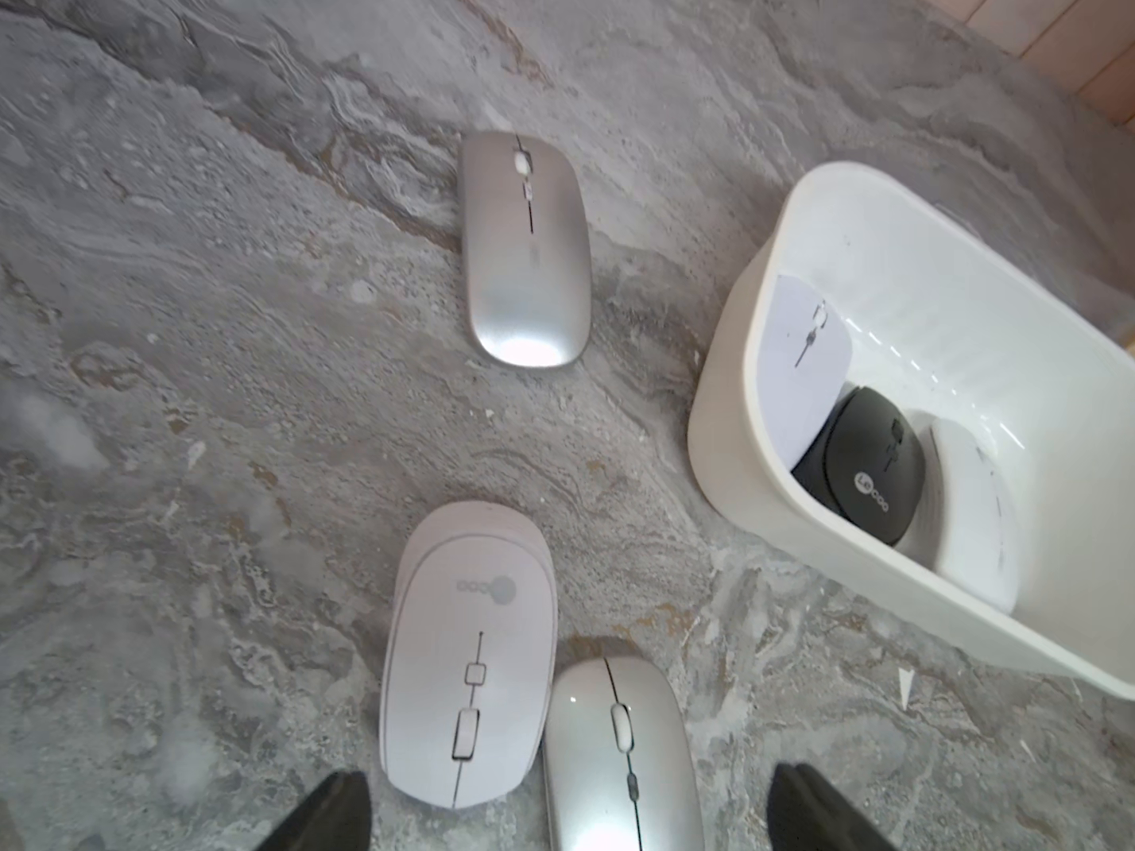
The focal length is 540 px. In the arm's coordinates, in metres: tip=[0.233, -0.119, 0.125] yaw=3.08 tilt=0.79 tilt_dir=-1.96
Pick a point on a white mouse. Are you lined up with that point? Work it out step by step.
White mouse: pixel (469, 655)
Going straight down, the gripper lands at: (487, 718)
Error right in the image: about -0.007 m
Error up in the image: about 0.019 m
Image right, in the arm's axes = (cos(yaw), sin(yaw)) = (cos(3.08), sin(3.08)) = (-0.998, 0.062)
Image up, in the arm's axes = (-sin(yaw), cos(yaw)) = (-0.062, -0.998)
Move = error right * image right + error up * image up = -0.007 * (-0.998, 0.062) + 0.019 * (-0.062, -0.998) = (0.006, -0.019) m
New position = tip + move = (0.233, -0.119) + (0.006, -0.019) = (0.239, -0.138) m
Distance to move = sqrt(0.006^2 + (-0.019)^2) = 0.01992 m
Lined up (within 0.02 m)? 0.01992 < 0.02, so yes
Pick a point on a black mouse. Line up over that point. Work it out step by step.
Black mouse: pixel (864, 466)
Going straight down, the gripper lands at: (487, 718)
Error right in the image: about 0.166 m
Error up in the image: about 0.093 m
Image right, in the arm's axes = (cos(yaw), sin(yaw)) = (cos(3.08), sin(3.08)) = (-0.998, 0.062)
Image up, in the arm's axes = (-sin(yaw), cos(yaw)) = (-0.062, -0.998)
Move = error right * image right + error up * image up = 0.166 * (-0.998, 0.062) + 0.093 * (-0.062, -0.998) = (-0.171, -0.083) m
New position = tip + move = (0.233, -0.119) + (-0.171, -0.083) = (0.062, -0.202) m
Distance to move = sqrt((-0.171)^2 + (-0.083)^2) = 0.190 m
Lined up to begin with (within 0.02 m)? 0.190 >= 0.02, so no
